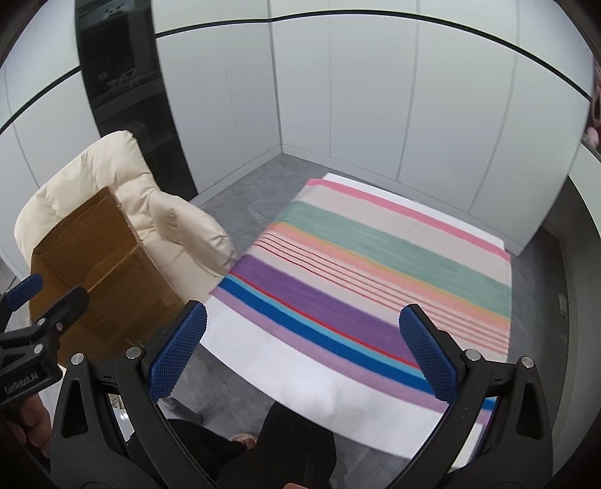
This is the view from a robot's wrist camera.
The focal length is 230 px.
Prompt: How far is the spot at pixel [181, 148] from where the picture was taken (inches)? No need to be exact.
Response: It's roughly 41 in from the lens.

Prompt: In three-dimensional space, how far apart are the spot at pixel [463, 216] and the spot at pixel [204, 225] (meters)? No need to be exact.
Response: It's about 1.29 m.

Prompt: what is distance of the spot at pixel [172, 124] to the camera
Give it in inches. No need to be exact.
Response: That's 36 in.

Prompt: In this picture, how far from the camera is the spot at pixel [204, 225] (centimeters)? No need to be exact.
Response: Depth: 44 cm.

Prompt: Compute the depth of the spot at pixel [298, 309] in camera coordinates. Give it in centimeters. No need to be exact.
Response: Looks like 38 cm.

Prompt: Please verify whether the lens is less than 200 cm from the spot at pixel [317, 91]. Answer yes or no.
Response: yes

